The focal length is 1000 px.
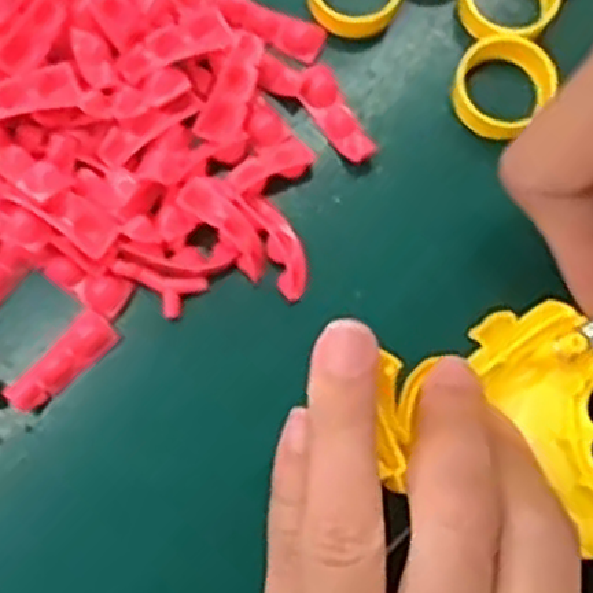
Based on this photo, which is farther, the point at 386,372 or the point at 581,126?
the point at 386,372

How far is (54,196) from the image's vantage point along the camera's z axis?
24.0 centimetres

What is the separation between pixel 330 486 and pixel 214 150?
0.09 meters

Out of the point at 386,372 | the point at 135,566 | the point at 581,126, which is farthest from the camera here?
the point at 135,566

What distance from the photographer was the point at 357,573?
0.671ft

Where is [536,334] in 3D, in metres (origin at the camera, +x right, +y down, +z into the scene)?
(0.058, 0.009, 0.243)

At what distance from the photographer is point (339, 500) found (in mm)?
208

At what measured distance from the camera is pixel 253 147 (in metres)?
0.26

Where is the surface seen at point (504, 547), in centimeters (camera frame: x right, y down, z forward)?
(4.2, 5.0, 20.6)

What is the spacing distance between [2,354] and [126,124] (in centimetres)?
6.6

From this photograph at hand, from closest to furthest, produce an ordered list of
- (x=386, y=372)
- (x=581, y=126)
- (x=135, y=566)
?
(x=581, y=126) < (x=386, y=372) < (x=135, y=566)

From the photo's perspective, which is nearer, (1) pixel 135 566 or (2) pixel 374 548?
(2) pixel 374 548

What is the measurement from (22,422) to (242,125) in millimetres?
92

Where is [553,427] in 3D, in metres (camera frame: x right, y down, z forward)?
(0.061, 0.031, 0.239)

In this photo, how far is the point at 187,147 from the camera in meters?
0.26

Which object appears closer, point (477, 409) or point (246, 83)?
point (477, 409)

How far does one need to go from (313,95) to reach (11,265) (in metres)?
0.09

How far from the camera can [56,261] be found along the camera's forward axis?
0.812ft

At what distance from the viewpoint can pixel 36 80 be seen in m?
0.24

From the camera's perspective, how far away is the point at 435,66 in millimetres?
269

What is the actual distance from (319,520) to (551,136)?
93 mm

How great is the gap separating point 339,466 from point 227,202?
0.246 ft

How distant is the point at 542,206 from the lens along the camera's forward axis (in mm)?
221
